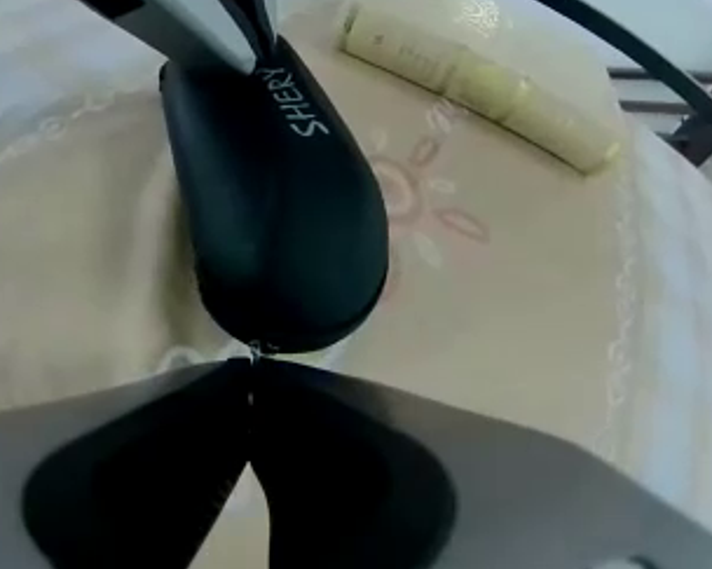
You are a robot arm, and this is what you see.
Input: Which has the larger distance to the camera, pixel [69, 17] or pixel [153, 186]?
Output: I'd go with pixel [69, 17].
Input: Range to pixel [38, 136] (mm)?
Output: I'd estimate 123 mm.
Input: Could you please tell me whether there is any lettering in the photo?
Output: Yes, there is lettering in the photo.
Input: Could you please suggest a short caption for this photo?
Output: Gripper at a rounded black case
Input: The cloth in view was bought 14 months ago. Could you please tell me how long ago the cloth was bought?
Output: 14 months ago
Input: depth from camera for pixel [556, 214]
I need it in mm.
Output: Pixel [556, 214] sits about 216 mm away.
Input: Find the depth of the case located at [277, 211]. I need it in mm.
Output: It's about 113 mm away.
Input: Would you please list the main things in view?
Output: Black lettered case, pale yellow stick-like item, patterned cloth, gripper jaws
